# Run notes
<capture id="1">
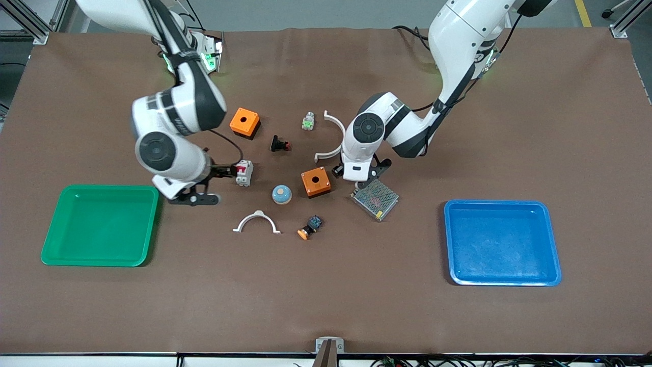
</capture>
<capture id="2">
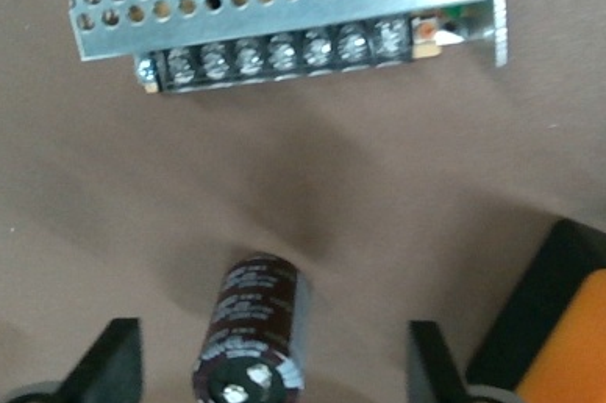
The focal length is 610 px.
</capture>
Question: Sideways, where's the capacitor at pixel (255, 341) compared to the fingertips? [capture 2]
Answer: 4 mm left

